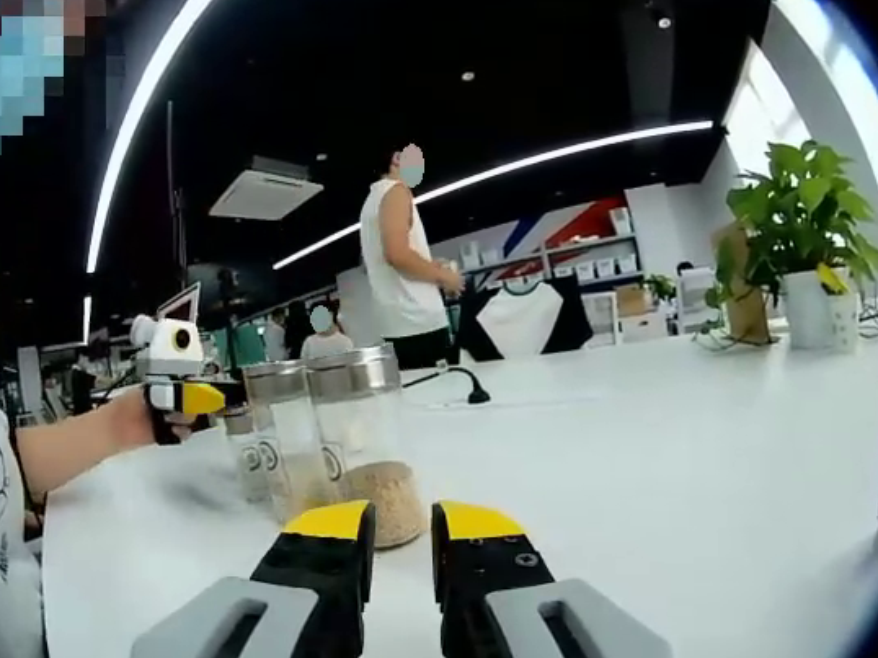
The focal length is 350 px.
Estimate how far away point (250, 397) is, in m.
0.228
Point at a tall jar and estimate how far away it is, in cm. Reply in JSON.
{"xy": [358, 389], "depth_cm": 18.2}
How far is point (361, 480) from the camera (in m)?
0.182
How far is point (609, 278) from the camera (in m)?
4.238
